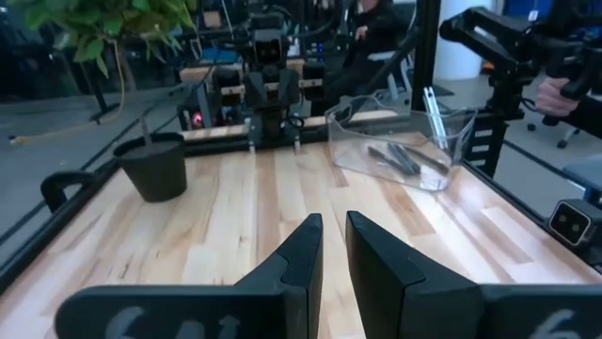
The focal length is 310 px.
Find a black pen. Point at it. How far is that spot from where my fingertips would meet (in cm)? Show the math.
Where the fingertips would meet: at (332, 225), depth: about 11.0 cm
Black pen: at (398, 151), depth: about 53.8 cm
Ahead = object depth - fingertip depth = 53.8 - 11.0 = 42.8 cm
Right of the fingertips: about 15.7 cm
Down from the fingertips: about -5.6 cm
Straight-line distance = sqrt(ahead^2 + right^2 + down^2) = sqrt(42.8^2 + 15.7^2 + (-5.6)^2) = 45.9 cm
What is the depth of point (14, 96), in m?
4.416
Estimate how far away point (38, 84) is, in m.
4.446
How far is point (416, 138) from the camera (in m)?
0.708
